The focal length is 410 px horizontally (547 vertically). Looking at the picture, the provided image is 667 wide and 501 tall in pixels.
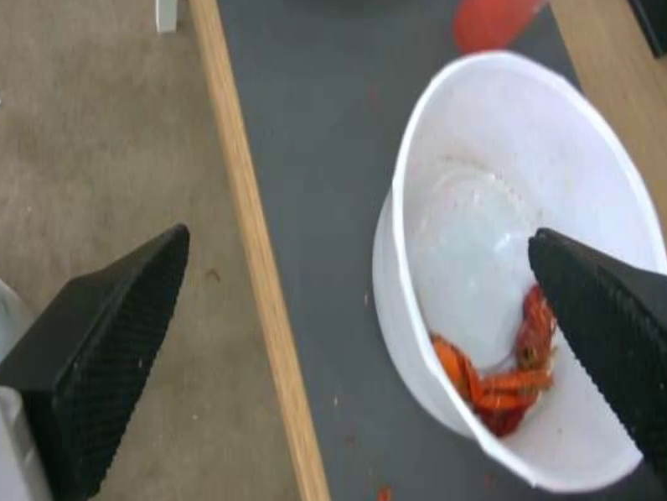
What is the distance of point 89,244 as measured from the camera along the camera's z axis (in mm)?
1012

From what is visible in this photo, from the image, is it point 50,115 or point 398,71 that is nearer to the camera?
point 398,71

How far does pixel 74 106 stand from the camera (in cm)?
105.5

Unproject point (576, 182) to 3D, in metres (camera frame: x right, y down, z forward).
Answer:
(0.207, -0.044, 0.349)

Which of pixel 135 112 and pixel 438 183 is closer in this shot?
pixel 438 183

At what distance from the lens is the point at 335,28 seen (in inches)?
14.80

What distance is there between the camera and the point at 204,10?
1.140 feet

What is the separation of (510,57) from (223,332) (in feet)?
3.00

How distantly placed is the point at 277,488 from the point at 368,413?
32.30 inches

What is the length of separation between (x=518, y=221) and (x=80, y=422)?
1.253 feet

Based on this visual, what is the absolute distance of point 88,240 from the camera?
101.4cm

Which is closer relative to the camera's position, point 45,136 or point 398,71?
point 398,71

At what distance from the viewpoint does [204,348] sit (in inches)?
41.25

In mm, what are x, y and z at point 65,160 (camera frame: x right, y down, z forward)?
(-695, -175, 1028)

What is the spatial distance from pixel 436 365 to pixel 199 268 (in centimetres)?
93.1

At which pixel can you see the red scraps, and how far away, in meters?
(499, 378), 0.341 meters

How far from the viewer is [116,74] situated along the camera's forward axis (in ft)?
3.63

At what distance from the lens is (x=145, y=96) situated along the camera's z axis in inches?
44.09
